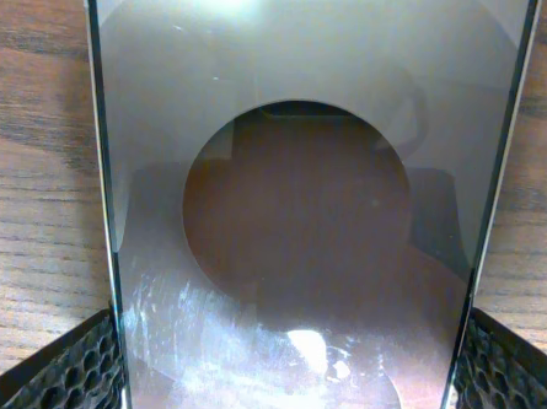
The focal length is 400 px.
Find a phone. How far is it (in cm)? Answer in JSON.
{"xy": [307, 91], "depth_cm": 7.1}
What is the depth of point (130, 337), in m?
0.088
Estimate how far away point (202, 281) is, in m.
0.082
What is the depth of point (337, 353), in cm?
8.8
